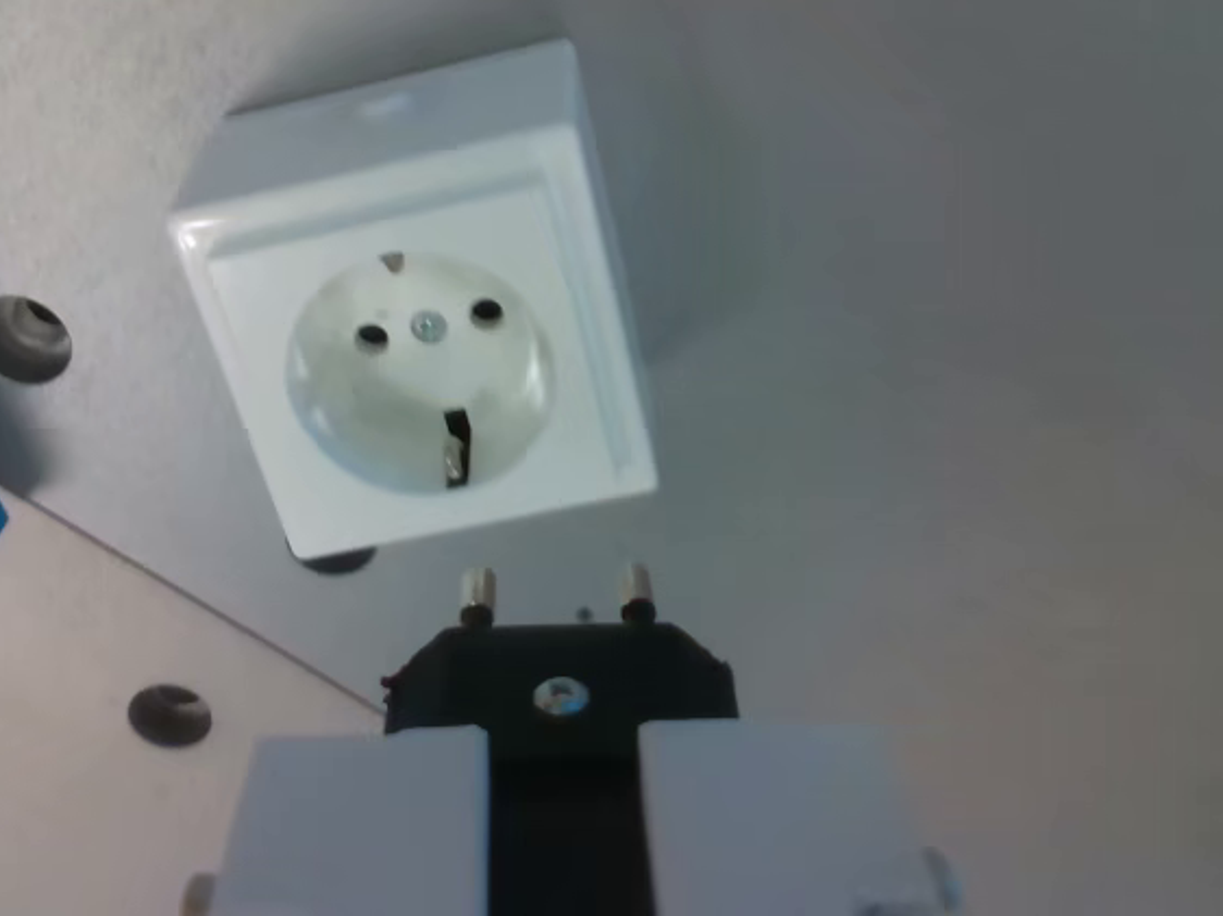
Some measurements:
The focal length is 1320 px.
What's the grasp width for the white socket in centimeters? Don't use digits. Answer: Six centimetres.
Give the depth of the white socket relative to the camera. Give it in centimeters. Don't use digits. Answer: Nineteen centimetres.
